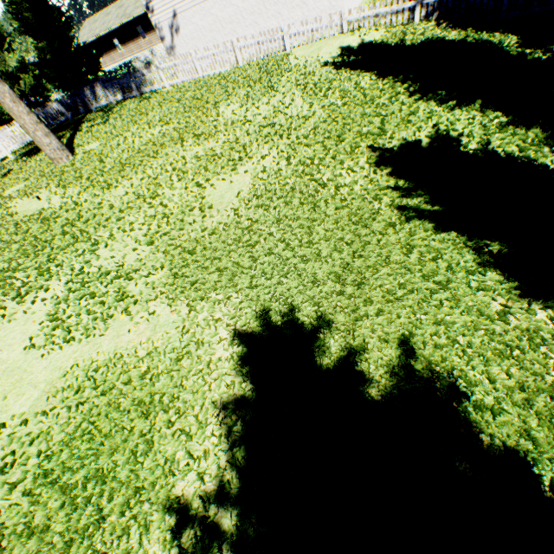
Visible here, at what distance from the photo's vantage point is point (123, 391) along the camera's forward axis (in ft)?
11.7

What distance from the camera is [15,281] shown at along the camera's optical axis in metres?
5.89

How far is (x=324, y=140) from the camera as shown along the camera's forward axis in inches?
248

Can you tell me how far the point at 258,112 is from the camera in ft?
27.8

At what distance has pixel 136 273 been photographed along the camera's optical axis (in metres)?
4.96

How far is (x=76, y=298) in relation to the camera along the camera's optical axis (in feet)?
16.1

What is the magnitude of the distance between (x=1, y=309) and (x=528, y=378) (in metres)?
8.18

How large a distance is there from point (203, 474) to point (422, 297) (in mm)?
3165

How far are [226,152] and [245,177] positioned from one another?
1.40 m

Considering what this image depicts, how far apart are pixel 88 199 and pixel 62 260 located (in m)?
2.81

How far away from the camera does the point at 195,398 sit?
319 cm

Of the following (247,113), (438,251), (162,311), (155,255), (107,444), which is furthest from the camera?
(247,113)

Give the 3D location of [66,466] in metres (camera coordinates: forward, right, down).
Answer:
(3.05, -2.32, 2.08)

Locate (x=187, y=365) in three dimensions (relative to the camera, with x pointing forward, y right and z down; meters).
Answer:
(3.60, -1.16, 1.15)

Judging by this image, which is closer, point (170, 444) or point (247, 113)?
point (170, 444)

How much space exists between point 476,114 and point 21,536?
9641mm

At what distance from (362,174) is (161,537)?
5907mm

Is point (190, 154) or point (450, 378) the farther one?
point (190, 154)

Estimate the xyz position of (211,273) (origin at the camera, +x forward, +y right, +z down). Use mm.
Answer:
(4473, -1055, -63)

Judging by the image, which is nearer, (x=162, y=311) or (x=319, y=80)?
(x=162, y=311)

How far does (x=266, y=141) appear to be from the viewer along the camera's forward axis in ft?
22.8

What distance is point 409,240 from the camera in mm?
4113

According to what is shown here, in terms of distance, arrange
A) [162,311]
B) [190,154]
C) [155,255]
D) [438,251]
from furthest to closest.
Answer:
1. [190,154]
2. [155,255]
3. [162,311]
4. [438,251]
